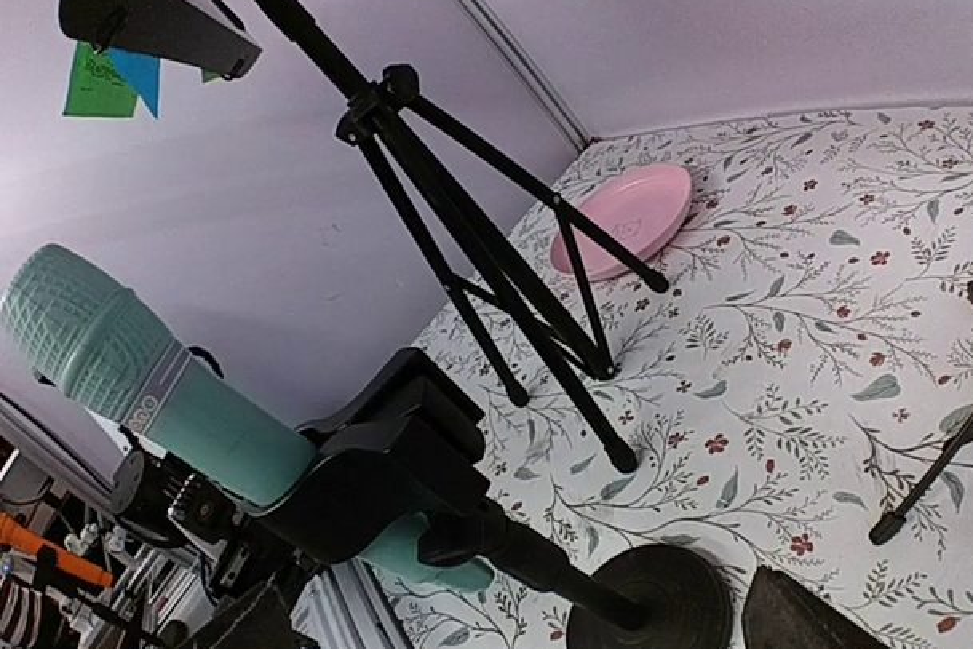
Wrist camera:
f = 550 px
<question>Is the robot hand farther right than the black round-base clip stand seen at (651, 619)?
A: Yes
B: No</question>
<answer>B</answer>
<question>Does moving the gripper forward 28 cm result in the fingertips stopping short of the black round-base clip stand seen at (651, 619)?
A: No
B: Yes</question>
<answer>A</answer>
